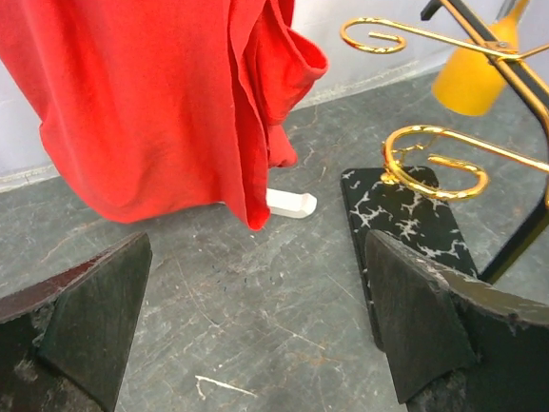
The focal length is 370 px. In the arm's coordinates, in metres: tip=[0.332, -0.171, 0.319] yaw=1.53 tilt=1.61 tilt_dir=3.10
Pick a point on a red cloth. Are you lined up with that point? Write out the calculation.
Red cloth: pixel (162, 74)
Where the gripper would land, going straight down: (265, 407)
Offset right in the picture ≈ -0.082 m
Offset up in the picture ≈ 0.203 m
Picture right, in the arm's axes = (cos(yaw), sin(yaw)) = (cos(1.53), sin(1.53)) = (0.041, 0.999)
Picture up, in the arm's axes = (-sin(yaw), cos(yaw)) = (-0.999, 0.041)
Move = offset right · picture right + offset up · picture up = -0.082 · (0.041, 0.999) + 0.203 · (-0.999, 0.041) = (-0.206, -0.074) m
New position = tip + move = (0.332, -0.171) + (-0.206, -0.074) = (0.126, -0.245) m
Length of the move = √((-0.206)² + (-0.074)²) = 0.219 m
Lined up (within 0.02 m)? 0.219 ≥ 0.02, so no
